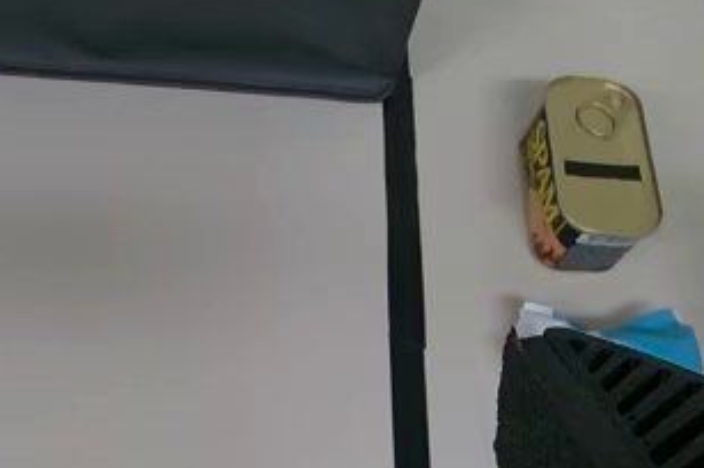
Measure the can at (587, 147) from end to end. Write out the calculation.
Actual size ≈ 10.6 cm
Opposite edges: (580, 78), (600, 269)
Apparent size = √((600 − 580)² + (269 − 78)²) = 192 px
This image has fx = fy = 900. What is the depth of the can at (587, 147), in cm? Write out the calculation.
Distance from the camera = focal length × actual size / apparent size = 900 × 10.6 / 192 = 49.7 cm
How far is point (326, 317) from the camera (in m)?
0.476
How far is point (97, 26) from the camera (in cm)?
49.7
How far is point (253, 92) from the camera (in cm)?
53.2
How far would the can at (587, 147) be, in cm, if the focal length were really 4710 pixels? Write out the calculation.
Distance from the camera = focal length × actual size / apparent size = 4710 × 10.6 / 192 = 260.0 cm
